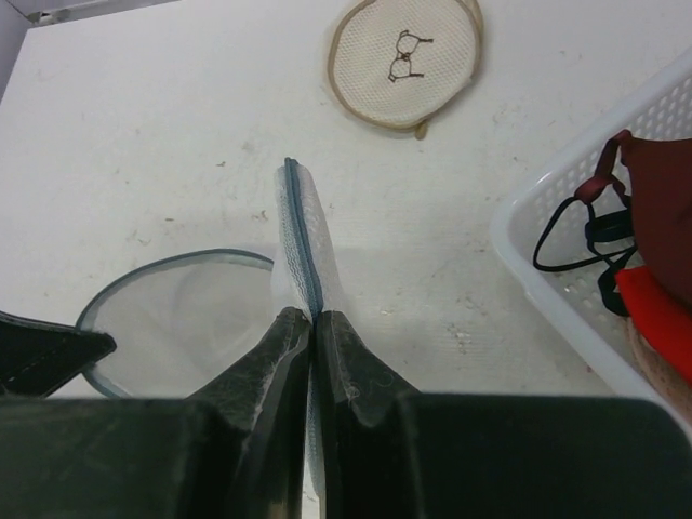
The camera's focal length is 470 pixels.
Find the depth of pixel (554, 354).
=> Estimated at 40 cm.
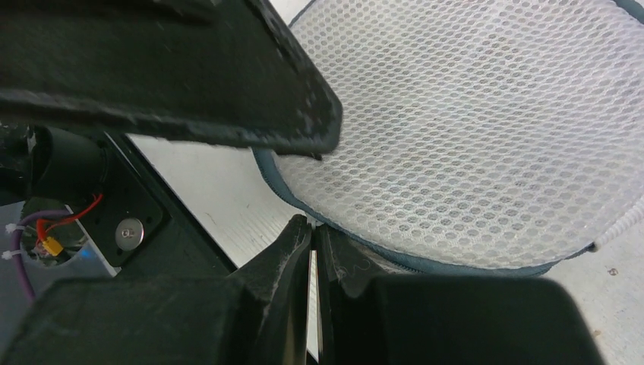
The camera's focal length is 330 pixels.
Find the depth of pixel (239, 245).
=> Estimated at 28 cm.
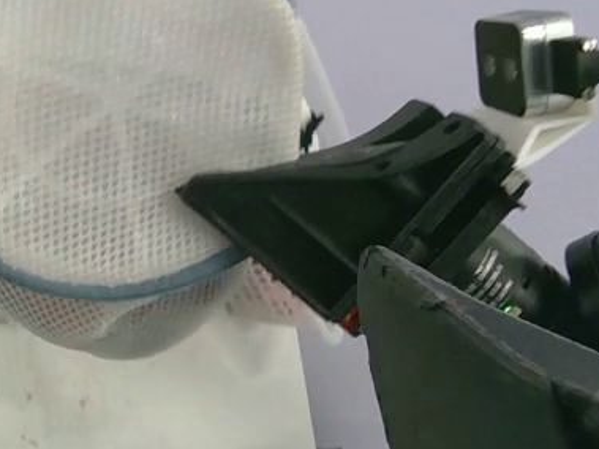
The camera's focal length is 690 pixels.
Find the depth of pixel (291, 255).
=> Estimated at 29 cm.
